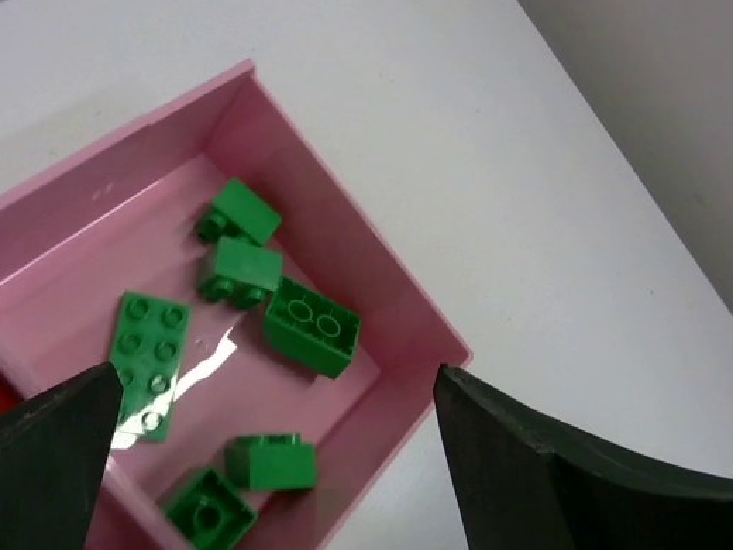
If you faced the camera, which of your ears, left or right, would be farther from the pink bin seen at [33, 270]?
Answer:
Left.
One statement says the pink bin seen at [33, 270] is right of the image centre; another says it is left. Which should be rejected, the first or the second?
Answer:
The first.
